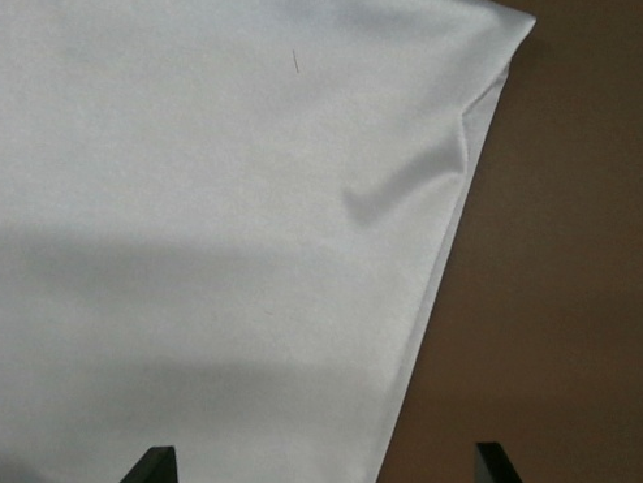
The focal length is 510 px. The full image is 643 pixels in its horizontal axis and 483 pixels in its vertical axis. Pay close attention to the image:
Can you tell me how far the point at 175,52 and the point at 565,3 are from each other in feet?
0.700

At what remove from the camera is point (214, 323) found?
267 mm

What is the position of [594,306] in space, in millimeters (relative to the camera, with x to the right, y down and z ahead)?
(158, 37, 277)

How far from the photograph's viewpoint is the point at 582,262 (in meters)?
0.277

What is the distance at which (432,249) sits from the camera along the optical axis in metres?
0.268

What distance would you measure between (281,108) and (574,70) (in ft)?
0.541

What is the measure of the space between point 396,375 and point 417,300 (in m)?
0.043

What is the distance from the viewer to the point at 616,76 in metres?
0.277

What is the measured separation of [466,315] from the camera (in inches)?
10.82

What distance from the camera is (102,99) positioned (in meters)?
0.266

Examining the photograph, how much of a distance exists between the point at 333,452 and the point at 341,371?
0.044 metres

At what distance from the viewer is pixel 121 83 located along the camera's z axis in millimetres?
266

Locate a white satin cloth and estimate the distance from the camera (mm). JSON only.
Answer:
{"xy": [203, 214], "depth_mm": 267}

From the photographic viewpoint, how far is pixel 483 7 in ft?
0.858

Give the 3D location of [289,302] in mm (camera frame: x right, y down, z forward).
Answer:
(-16, 33, 267)
